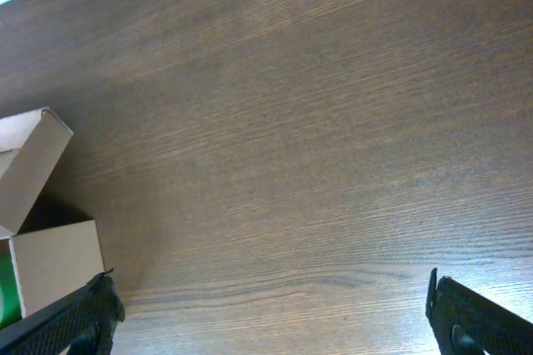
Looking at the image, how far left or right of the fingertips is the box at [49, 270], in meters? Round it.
Just about 0.22 m left.
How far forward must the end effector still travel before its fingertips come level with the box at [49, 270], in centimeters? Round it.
Approximately 17 cm.
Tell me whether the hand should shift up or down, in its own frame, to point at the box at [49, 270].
You'd move down.
